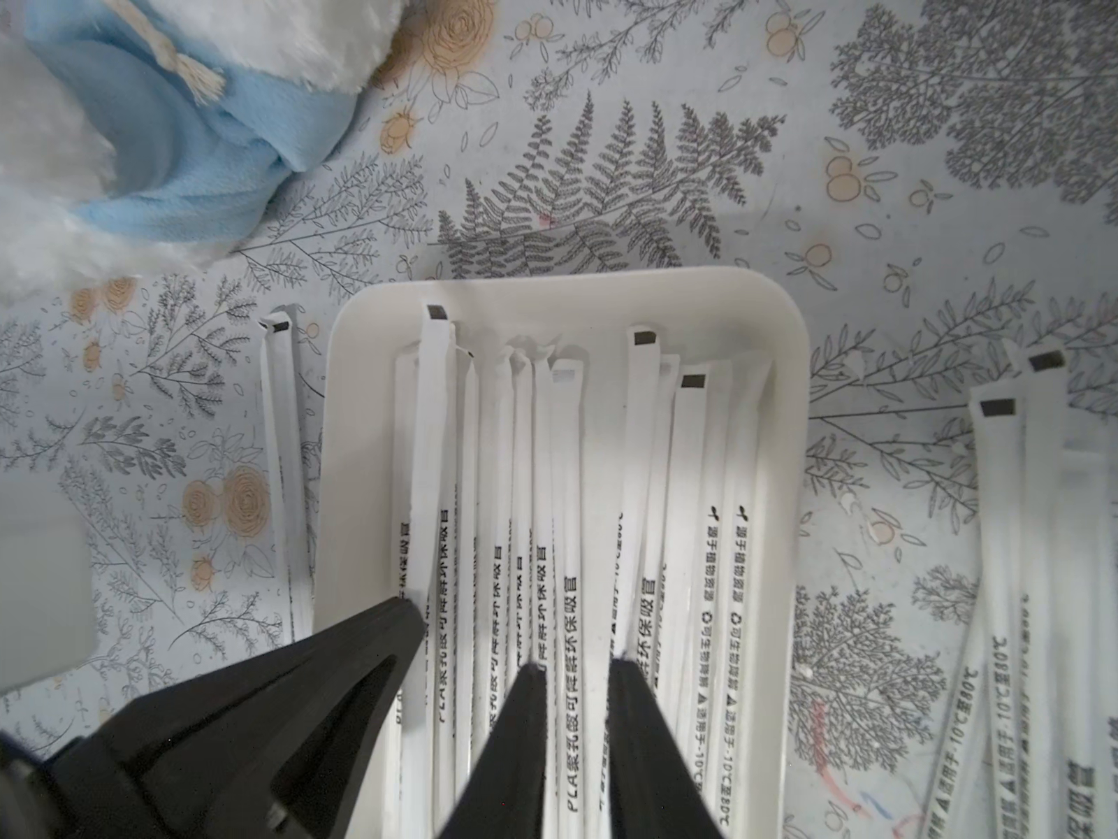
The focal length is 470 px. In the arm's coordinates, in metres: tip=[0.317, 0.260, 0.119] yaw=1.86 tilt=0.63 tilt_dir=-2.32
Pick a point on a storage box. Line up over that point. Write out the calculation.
Storage box: pixel (716, 310)
Where the gripper would land: (662, 576)
Gap right in the image ≈ 0.023 m
Gap up in the image ≈ 0.093 m
Image right, in the arm's axes = (cos(yaw), sin(yaw)) = (cos(1.86), sin(1.86)) = (-0.285, 0.958)
Image up, in the arm's axes = (-sin(yaw), cos(yaw)) = (-0.958, -0.285)
Move = gap right × image right + gap up × image up = 0.023 × (-0.285, 0.958) + 0.093 × (-0.958, -0.285) = (-0.096, -0.004) m
Goal = tip + move = (0.317, 0.260) + (-0.096, -0.004) = (0.221, 0.256) m
Length of the move = √((-0.096)² + (-0.004)²) = 0.096 m
Lined up before moving (within 0.02 m)? 0.096 ≥ 0.02, so no
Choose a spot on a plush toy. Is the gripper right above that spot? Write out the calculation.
Plush toy: pixel (110, 144)
Where the gripper would land: (662, 576)
Gap right in the image ≈ -0.173 m
Gap up in the image ≈ 0.142 m
Image right, in the arm's axes = (cos(yaw), sin(yaw)) = (cos(1.86), sin(1.86)) = (-0.285, 0.958)
Image up, in the arm's axes = (-sin(yaw), cos(yaw)) = (-0.958, -0.285)
Move = gap right × image right + gap up × image up = -0.173 × (-0.285, 0.958) + 0.142 × (-0.958, -0.285) = (-0.087, -0.206) m
Goal = tip + move = (0.317, 0.260) + (-0.087, -0.206) = (0.230, 0.054) m
Length of the move = √((-0.087)² + (-0.206)²) = 0.224 m
Lined up (within 0.02 m)? 0.224 ≥ 0.02, so no
